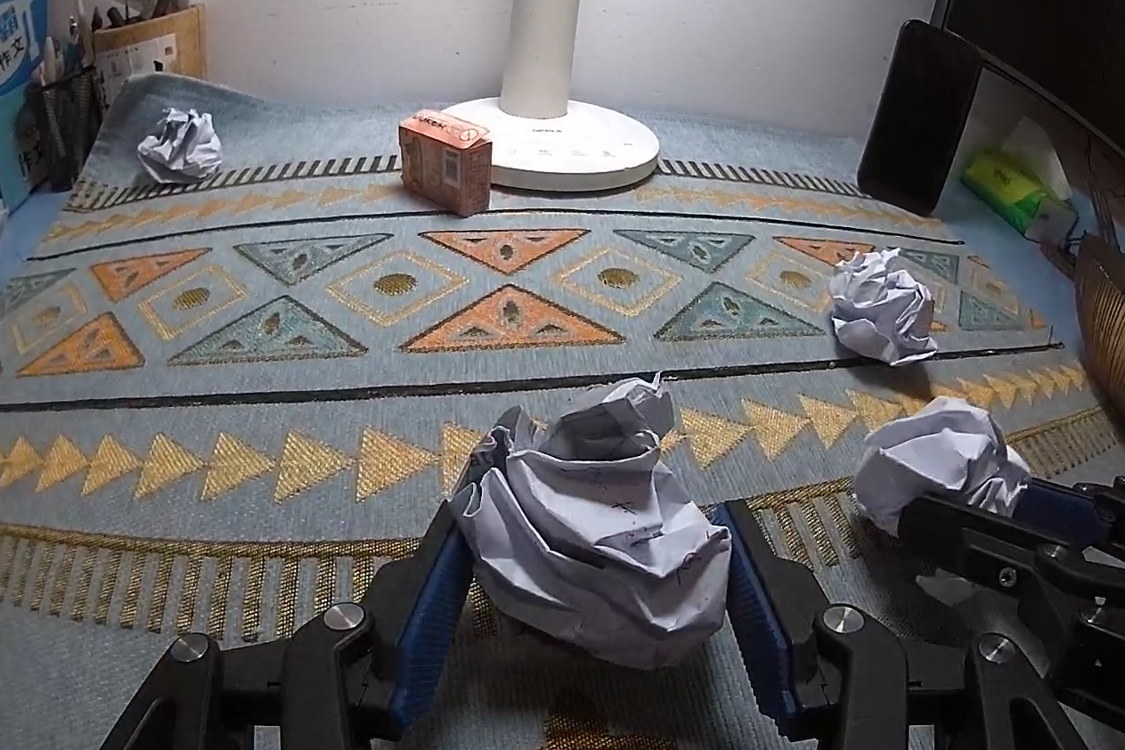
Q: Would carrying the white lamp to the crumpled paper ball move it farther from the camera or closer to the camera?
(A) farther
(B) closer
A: B
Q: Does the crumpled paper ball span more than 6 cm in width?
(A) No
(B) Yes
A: A
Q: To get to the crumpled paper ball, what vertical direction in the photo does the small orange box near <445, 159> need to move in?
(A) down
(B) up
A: A
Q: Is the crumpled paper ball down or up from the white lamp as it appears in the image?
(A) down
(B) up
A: A
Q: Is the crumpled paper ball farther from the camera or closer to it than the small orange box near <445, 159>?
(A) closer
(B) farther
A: A
